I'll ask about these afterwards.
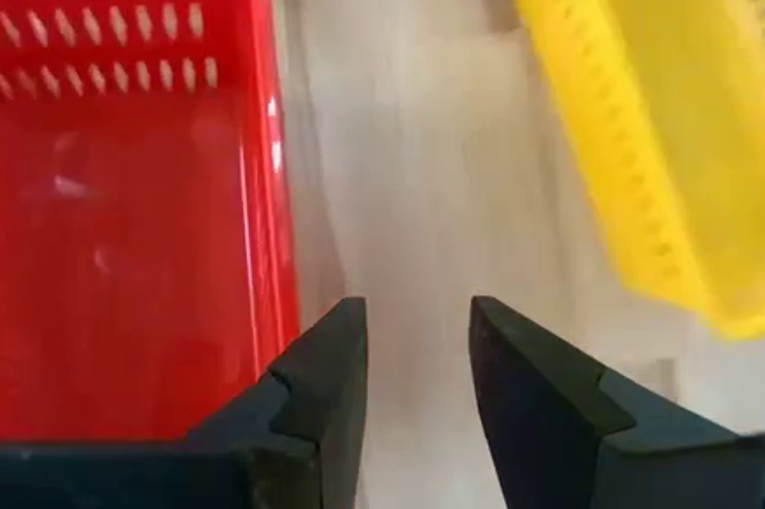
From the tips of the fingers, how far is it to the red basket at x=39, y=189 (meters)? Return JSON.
{"answer_m": 0.153}

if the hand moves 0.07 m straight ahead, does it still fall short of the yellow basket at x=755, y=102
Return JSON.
{"answer": true}

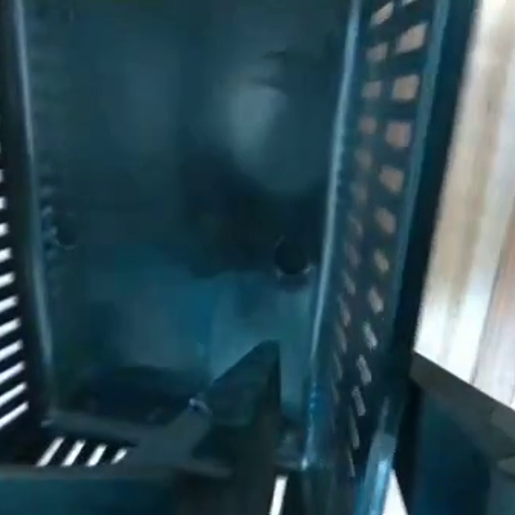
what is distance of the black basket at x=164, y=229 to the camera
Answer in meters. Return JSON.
{"answer_m": 0.129}

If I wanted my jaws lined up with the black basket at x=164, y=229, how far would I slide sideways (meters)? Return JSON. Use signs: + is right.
{"right_m": -0.043}

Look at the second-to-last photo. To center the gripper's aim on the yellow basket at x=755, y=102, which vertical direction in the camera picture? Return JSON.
{"answer": "up"}

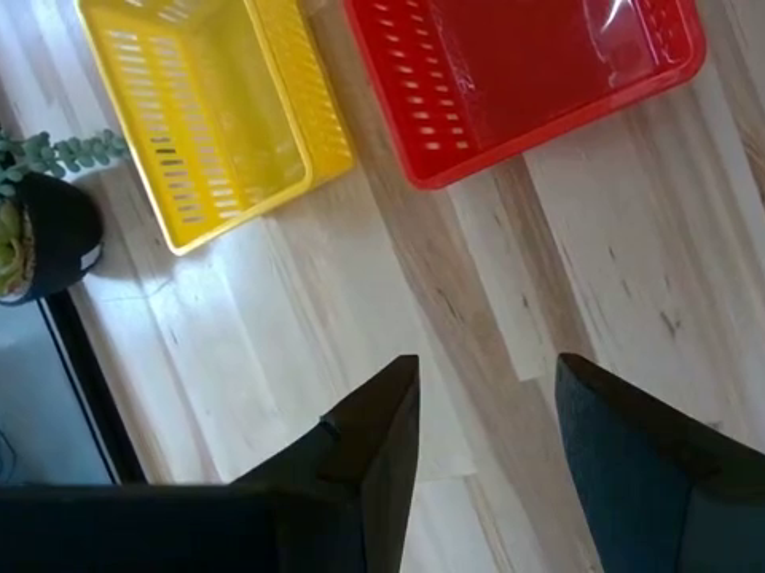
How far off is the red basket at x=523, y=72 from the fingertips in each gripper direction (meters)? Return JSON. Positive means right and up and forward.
{"right_m": 0.025, "up_m": 0.070, "forward_m": 0.168}

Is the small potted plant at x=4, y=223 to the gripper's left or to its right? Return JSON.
{"answer": "left"}

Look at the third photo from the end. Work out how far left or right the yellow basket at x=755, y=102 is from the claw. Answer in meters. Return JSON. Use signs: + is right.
{"right_m": 0.146}

